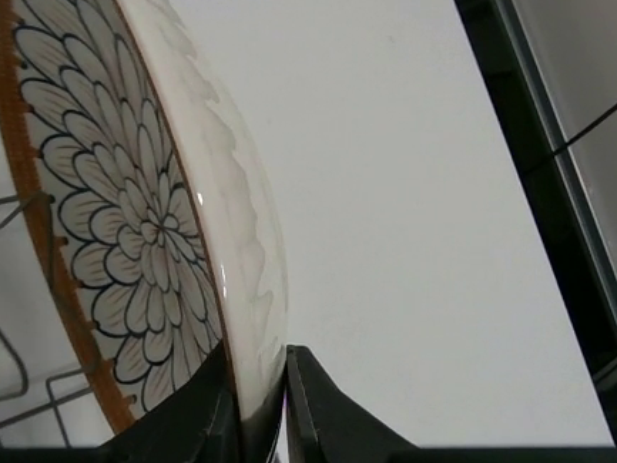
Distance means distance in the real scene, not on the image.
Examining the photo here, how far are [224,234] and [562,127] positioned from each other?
756 millimetres

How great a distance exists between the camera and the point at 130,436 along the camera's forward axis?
81 mm

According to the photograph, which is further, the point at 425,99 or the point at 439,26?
the point at 439,26

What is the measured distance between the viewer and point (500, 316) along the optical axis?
0.51 m

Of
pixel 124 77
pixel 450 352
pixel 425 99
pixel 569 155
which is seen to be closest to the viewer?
pixel 124 77

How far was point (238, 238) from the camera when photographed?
0.11m

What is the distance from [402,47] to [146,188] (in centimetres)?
38.6

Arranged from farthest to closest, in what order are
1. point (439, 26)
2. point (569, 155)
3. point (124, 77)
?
point (569, 155)
point (439, 26)
point (124, 77)

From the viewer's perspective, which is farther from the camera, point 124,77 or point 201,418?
point 124,77

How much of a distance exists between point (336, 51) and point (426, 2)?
5.46 inches

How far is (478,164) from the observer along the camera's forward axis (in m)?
0.54

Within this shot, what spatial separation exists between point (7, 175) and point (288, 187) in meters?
0.19

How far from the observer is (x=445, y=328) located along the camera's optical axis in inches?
18.34

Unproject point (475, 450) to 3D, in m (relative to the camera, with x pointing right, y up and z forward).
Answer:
(0.010, -0.013, 0.034)

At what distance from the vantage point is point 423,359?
445 millimetres

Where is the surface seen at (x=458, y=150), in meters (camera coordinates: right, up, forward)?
(0.136, 0.073, 0.528)

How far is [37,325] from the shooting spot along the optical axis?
298mm

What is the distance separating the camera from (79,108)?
200 mm

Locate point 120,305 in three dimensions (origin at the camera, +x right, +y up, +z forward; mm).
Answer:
(-79, -31, 230)

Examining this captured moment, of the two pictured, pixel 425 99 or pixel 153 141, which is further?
pixel 425 99

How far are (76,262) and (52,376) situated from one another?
0.316ft

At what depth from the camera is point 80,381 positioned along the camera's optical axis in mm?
303

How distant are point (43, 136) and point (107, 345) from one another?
91mm
